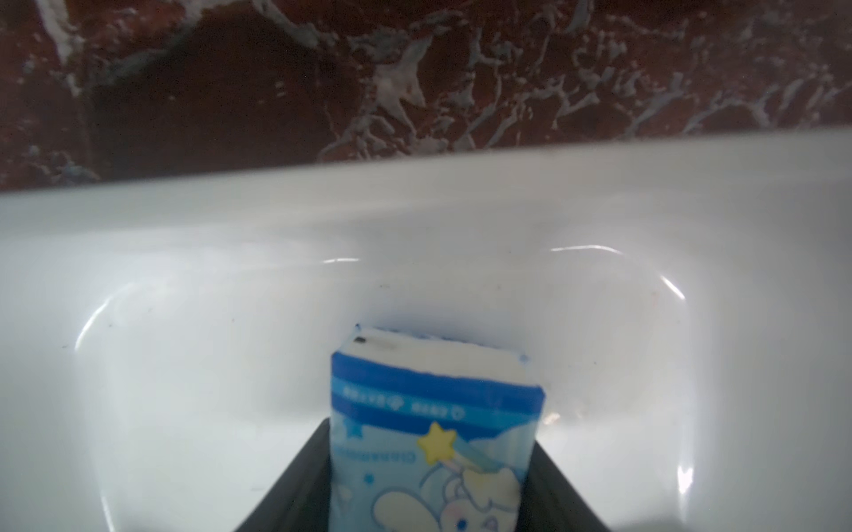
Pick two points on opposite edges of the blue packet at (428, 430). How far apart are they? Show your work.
True size ~ 4.8 cm
Opposite edges: (330, 429), (534, 433)
Size in the image = sqrt((534 - 330)**2 + (433 - 429)**2) = 204 px
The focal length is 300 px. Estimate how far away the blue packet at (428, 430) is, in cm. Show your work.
Distance from the camera = focal length * true size / size in the image = 300 * 4.8 / 204 = 7.1 cm
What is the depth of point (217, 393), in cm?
10.9
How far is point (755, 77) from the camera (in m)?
0.092
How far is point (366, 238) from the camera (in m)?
0.103
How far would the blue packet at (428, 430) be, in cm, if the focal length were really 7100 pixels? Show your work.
Distance from the camera = focal length * true size / size in the image = 7100 * 4.8 / 204 = 167.1 cm
